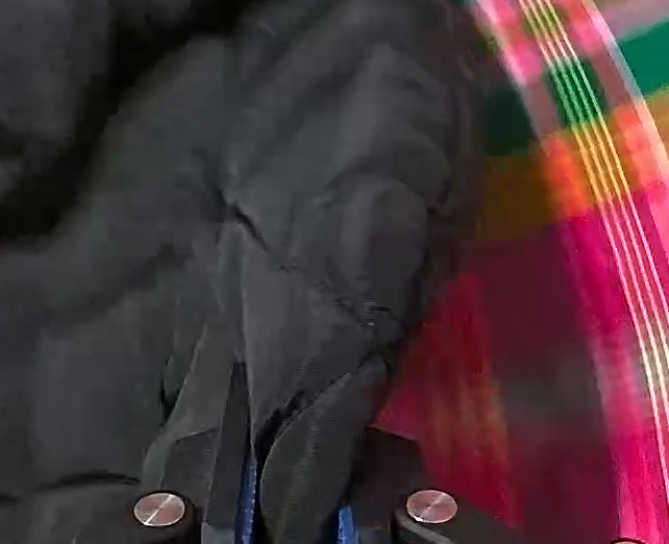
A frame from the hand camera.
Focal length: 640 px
Prompt: Give the pixel coordinates of the jacket.
Response: [188, 107]

Prompt: Estimate the camera's range to the surface at [194, 55]. (Unit: millimeters) Just the number.
Response: 303

